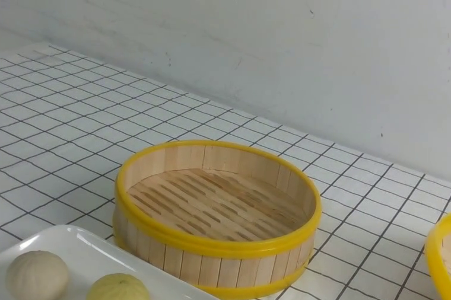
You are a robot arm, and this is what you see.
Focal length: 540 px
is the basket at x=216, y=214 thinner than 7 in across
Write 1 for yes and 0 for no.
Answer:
0
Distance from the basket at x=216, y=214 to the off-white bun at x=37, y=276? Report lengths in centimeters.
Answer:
20.5 cm
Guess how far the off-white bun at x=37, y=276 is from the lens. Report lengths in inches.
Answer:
18.5 in
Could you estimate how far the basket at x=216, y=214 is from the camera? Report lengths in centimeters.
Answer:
58.9 cm
